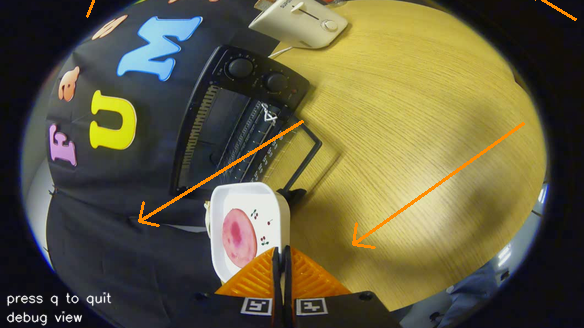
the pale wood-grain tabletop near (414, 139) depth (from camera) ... 145 millimetres
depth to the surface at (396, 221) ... 145 millimetres
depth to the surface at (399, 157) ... 156 millimetres
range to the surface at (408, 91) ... 153 millimetres
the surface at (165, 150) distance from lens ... 669 millimetres
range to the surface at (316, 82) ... 292 millimetres
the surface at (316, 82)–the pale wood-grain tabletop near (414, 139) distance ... 220 millimetres
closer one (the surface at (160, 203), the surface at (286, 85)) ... the surface at (286, 85)
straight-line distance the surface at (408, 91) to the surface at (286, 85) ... 187 millimetres
